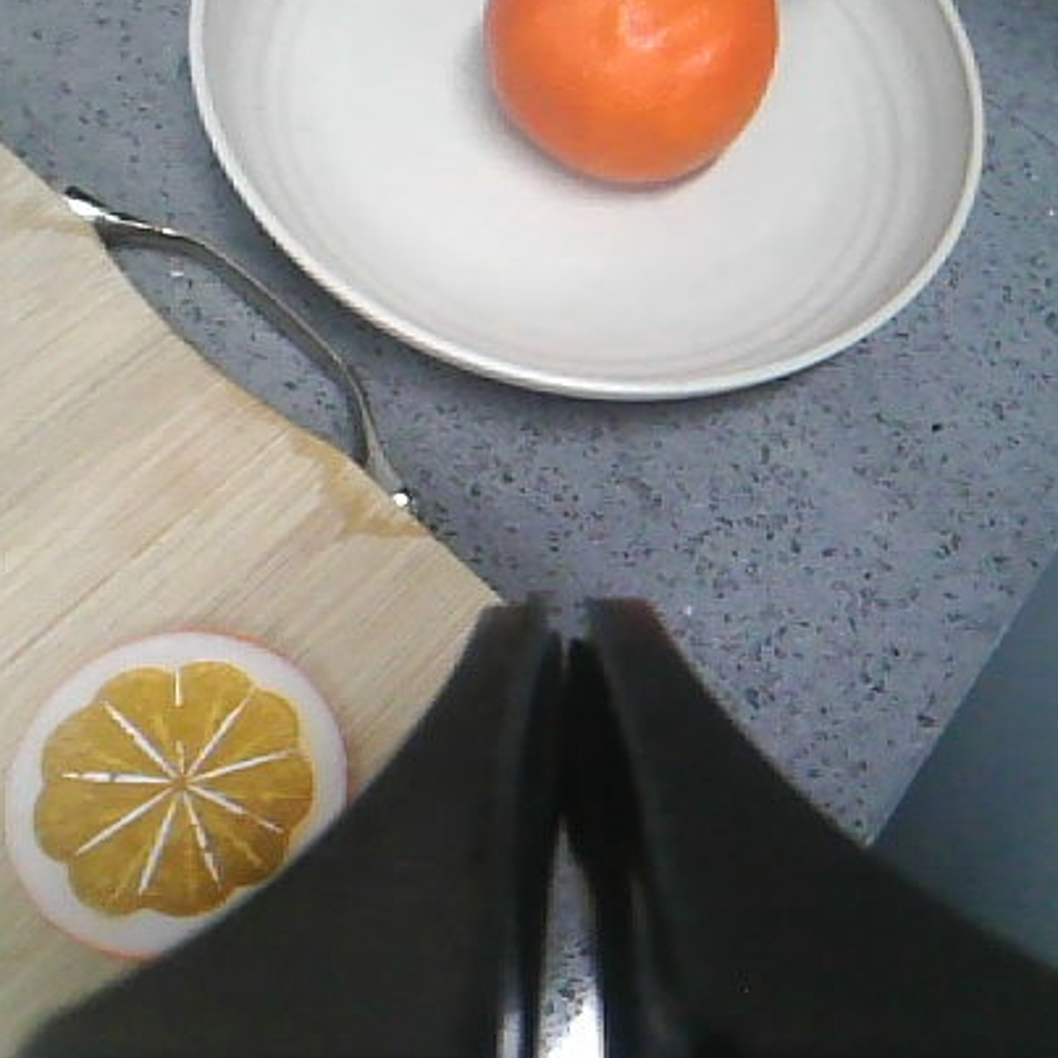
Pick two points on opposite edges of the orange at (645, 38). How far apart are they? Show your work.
True size ≈ 7.3 cm
Endpoints: (486, 0), (769, 68)
Size in pixels = √((769 - 486)² + (68 - 0)²) = 291 px
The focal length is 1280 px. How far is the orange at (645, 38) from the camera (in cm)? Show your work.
Distance from the camera = focal length · true size / size in pixels = 1280 · 7.3 / 291 = 32.1 cm
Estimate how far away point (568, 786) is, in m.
0.116
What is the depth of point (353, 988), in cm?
6.2
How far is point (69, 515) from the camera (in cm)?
25.6
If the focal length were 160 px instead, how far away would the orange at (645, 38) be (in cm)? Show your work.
Distance from the camera = focal length · true size / size in pixels = 160 · 7.3 / 291 = 4.0 cm
